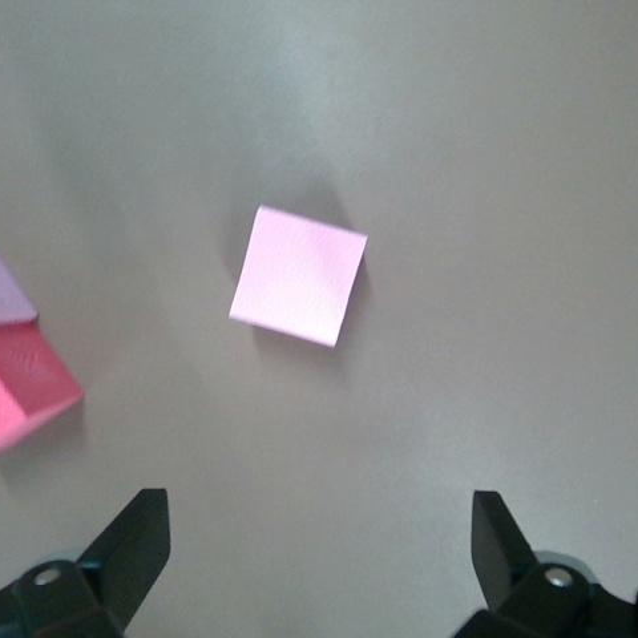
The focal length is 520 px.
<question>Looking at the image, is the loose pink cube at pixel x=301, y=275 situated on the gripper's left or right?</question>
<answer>Left for the loose pink cube at pixel x=301, y=275.</answer>
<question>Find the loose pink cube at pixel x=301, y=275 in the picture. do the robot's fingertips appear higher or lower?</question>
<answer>In the picture, the robot's fingertips appear lower than the loose pink cube at pixel x=301, y=275.</answer>
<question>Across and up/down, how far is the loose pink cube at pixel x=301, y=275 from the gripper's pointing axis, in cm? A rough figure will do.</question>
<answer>You'd move 2 centimeters left and 8 centimeters up.</answer>
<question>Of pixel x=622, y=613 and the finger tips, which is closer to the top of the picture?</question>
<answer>The finger tips are nearer the top of the picture than pixel x=622, y=613.</answer>
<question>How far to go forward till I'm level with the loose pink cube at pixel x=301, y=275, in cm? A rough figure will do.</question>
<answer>Approximately 12 centimeters.</answer>
